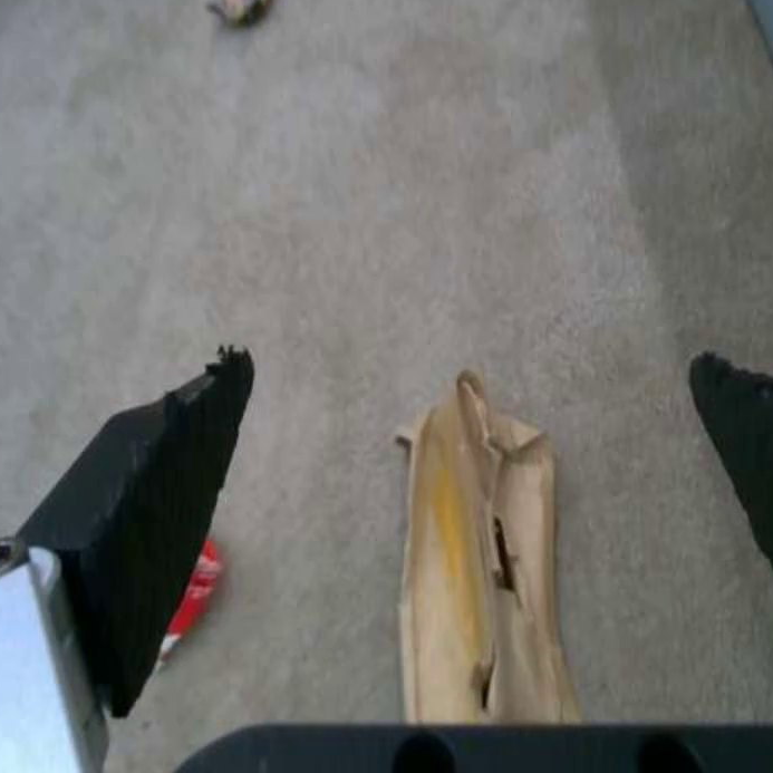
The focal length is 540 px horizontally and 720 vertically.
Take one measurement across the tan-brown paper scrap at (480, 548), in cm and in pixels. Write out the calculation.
Actual size ≈ 8.2 cm
Edge pixels: (404, 551), (555, 546)
Apparent size = sqrt((555 - 404)^2 + (551 - 546)^2) = 151 px
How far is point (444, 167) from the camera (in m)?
0.46
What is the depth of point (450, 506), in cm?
27.9
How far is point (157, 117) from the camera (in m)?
0.59
